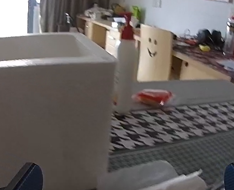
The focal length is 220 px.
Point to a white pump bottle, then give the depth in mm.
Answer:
[127,73], 417 mm

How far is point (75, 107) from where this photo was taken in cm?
19.9

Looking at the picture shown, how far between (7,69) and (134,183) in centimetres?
20.4

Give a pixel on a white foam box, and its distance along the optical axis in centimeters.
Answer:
(27, 108), 18.2 centimeters

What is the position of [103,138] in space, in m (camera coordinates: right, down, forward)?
(-0.014, 0.046, 0.227)

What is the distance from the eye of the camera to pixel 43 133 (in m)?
0.197

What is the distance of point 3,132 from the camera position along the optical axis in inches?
7.15

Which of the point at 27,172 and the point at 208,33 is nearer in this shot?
the point at 27,172

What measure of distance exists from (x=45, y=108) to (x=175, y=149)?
0.238 m

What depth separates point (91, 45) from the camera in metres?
0.255

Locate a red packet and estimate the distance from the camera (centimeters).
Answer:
(154,98), 48.4 centimeters

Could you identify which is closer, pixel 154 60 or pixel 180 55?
pixel 180 55

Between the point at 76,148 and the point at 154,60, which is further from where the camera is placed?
the point at 154,60

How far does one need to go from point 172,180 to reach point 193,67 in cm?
89.7

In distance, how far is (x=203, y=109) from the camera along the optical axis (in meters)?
0.496

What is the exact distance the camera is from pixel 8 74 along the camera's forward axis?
0.535ft

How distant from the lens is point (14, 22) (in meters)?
3.391

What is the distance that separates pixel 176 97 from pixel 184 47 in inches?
33.11

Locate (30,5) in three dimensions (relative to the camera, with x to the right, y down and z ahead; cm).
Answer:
(-150.9, -153.8, 338.9)

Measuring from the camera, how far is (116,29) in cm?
193.0
